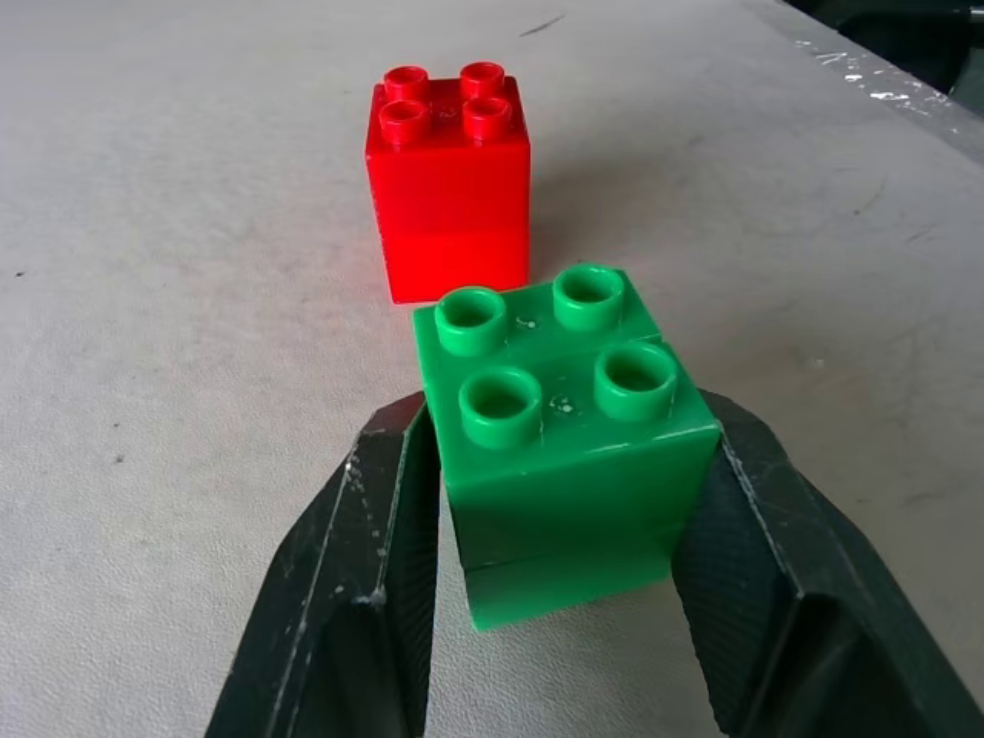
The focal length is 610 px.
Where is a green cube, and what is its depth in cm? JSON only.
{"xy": [578, 434], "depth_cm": 7.3}
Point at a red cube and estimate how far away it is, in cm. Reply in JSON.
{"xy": [446, 142], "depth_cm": 12.0}
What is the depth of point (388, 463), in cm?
7.5
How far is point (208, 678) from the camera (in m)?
0.092
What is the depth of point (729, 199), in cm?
16.8
